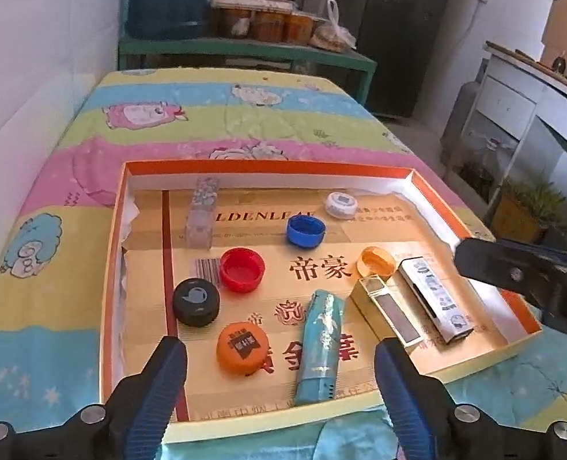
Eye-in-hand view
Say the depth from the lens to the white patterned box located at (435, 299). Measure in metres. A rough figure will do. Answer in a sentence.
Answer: The camera is separated from the white patterned box located at (435, 299) by 0.25 meters.
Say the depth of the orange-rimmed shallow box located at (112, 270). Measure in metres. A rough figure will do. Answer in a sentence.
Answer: The camera is separated from the orange-rimmed shallow box located at (112, 270) by 0.20 meters.
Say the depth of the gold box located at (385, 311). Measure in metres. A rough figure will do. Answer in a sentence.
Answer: The camera is separated from the gold box located at (385, 311) by 0.22 meters.
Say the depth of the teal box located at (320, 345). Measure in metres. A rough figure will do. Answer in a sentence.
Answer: The camera is separated from the teal box located at (320, 345) by 0.20 meters.
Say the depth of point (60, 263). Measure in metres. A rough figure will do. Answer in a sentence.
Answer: The camera is separated from point (60, 263) by 0.22 meters.
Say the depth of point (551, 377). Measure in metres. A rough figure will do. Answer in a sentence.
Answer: The camera is separated from point (551, 377) by 0.22 meters.
